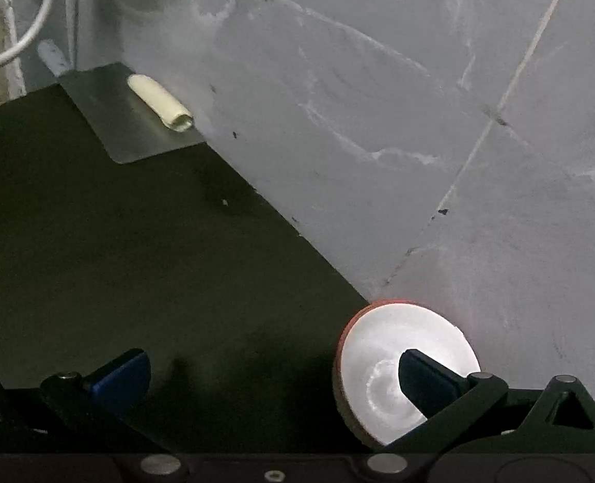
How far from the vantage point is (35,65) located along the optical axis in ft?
1.493

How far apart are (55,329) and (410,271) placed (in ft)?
0.683

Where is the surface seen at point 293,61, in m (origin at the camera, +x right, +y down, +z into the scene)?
(-0.001, -0.103, 0.204)

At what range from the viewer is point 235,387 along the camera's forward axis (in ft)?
0.657

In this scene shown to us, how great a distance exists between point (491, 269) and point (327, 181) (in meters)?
0.107

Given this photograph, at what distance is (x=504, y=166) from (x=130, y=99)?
33.1 cm

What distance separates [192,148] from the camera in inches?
12.38

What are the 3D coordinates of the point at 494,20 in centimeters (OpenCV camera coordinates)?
(7.7, -8.6, 11.7)

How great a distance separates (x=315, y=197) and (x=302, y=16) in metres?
0.111

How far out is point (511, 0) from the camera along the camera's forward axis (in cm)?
10.8

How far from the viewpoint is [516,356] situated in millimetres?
172

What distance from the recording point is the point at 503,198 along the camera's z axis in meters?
0.150

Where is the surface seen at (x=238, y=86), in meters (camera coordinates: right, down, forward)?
(-0.039, -0.107, 0.248)

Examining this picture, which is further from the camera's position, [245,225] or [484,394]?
[245,225]

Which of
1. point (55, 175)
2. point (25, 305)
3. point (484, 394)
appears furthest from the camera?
point (55, 175)

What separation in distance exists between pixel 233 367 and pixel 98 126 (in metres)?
0.244

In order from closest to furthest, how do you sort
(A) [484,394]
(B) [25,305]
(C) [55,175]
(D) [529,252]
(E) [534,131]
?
(A) [484,394], (E) [534,131], (D) [529,252], (B) [25,305], (C) [55,175]

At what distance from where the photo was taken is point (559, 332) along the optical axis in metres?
0.149

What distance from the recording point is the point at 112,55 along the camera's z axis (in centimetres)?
37.8

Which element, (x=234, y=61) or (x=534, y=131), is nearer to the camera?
(x=534, y=131)

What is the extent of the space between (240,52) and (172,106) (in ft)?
0.360

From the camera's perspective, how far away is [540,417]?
0.069m
